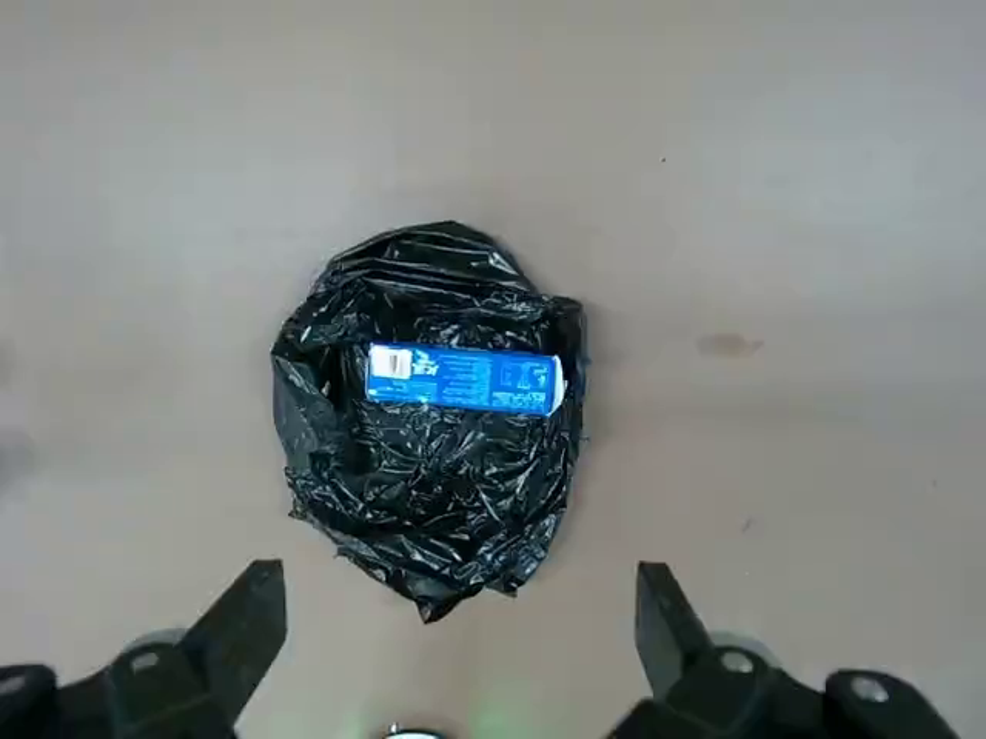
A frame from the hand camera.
**Question:** If you set the blue pack next to the black bag at (442, 499) on a table, which would be smaller?
**Answer:** The blue pack.

**Question:** Relative to where the black bag at (442, 499) is in the frame, is the blue pack up or down?
**Answer:** Up.

